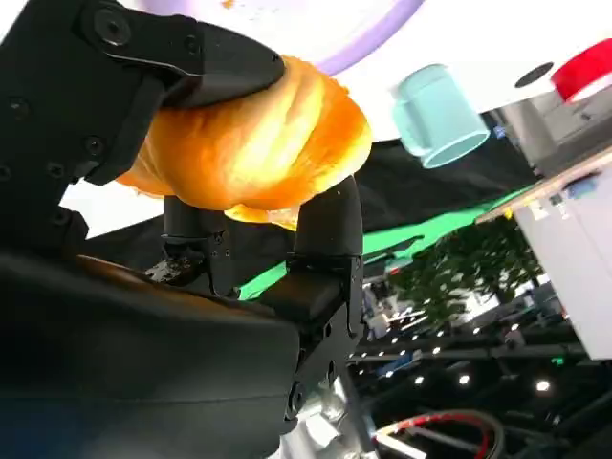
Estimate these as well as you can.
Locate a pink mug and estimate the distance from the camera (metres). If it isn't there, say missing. missing
